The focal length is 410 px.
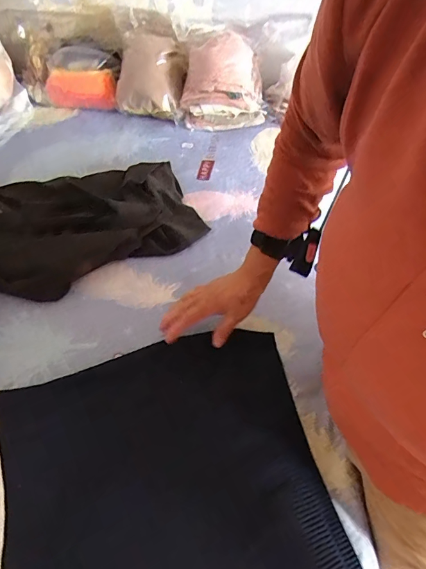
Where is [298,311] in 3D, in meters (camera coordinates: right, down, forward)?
(0.143, 0.045, 0.679)

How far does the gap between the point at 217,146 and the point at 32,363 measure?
0.63 metres

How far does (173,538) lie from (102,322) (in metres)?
0.32

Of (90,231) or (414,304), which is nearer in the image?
(414,304)

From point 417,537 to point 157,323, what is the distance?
0.44m

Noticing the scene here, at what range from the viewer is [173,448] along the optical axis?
530 mm

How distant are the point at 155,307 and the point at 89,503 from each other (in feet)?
0.97

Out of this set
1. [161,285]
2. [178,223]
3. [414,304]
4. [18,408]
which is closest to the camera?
[414,304]

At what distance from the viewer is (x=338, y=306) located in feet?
1.05

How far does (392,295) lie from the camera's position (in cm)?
25.2

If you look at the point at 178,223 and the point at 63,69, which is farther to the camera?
the point at 63,69

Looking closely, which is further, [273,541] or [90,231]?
[90,231]

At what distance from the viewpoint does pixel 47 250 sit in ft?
2.25

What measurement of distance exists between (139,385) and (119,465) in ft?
0.34

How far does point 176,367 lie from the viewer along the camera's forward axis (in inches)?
22.93

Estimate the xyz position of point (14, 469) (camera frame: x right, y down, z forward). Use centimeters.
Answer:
(-23.7, 22.1, 48.7)

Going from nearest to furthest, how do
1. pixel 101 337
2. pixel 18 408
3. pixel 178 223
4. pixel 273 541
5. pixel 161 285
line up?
pixel 273 541 < pixel 18 408 < pixel 101 337 < pixel 161 285 < pixel 178 223

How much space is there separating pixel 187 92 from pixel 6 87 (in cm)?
42.9

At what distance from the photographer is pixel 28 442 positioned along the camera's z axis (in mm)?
503

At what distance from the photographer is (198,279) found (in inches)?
27.86

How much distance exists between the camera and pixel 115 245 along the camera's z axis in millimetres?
722

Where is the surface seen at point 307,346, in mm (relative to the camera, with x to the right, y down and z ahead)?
(151, 99, 652)

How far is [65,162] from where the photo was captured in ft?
3.05
